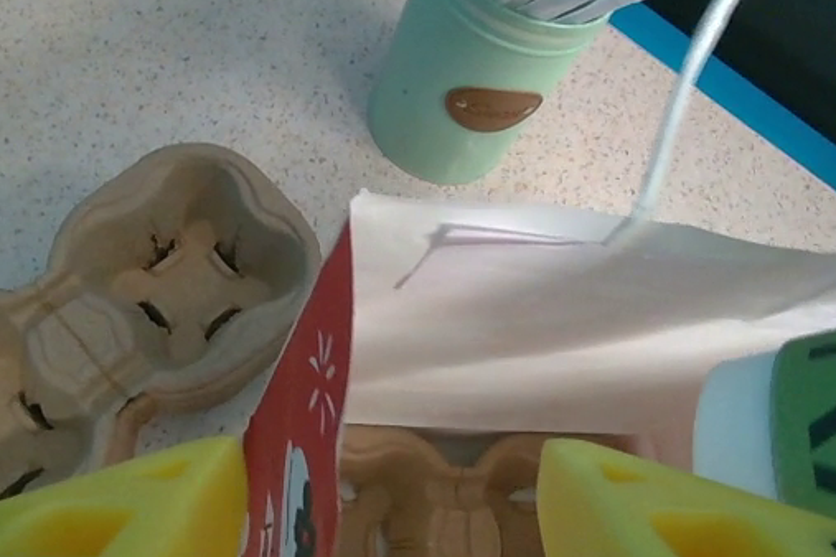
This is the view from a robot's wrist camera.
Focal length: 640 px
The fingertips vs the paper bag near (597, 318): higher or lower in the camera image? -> lower
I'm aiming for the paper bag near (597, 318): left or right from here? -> right
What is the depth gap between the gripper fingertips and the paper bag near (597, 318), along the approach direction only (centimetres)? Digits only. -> 8.0
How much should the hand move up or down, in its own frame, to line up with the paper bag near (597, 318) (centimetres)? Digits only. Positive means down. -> 2.7
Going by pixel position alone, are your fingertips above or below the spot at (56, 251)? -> below
